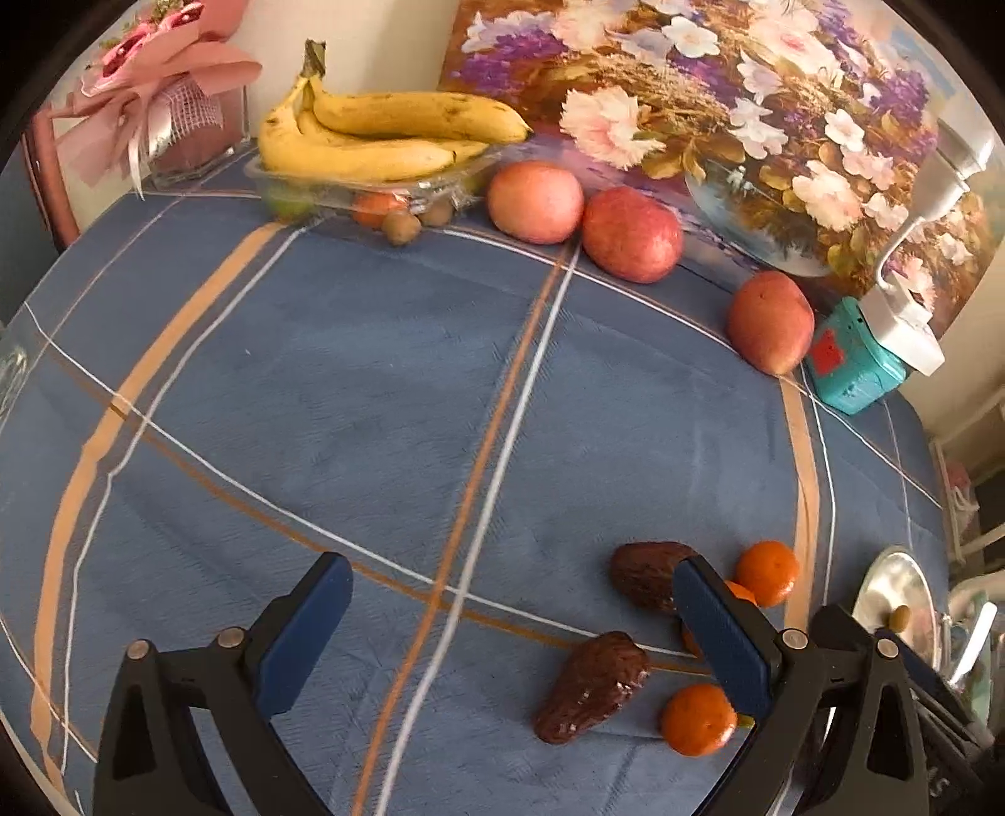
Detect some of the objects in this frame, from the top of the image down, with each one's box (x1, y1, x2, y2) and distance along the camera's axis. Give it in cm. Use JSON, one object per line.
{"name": "yellow banana bunch", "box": [259, 77, 455, 183], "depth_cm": 17.6}
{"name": "clear plastic tray", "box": [245, 146, 503, 218], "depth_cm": 20.2}
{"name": "metal bowl", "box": [685, 160, 832, 278], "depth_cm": 22.9}
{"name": "red apple", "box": [487, 161, 585, 244], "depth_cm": 22.6}
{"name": "red apple", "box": [582, 186, 683, 284], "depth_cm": 22.6}
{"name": "small orange tangerine", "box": [351, 192, 408, 230], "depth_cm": 20.6}
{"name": "red apple", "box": [727, 271, 815, 376], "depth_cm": 21.5}
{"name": "small orange tangerine", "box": [735, 540, 800, 608], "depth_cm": 15.2}
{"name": "brown dried date", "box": [609, 542, 695, 612], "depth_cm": 14.6}
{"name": "brown dried date", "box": [533, 631, 650, 744], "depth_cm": 12.0}
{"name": "small orange tangerine", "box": [661, 684, 738, 757], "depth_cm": 11.5}

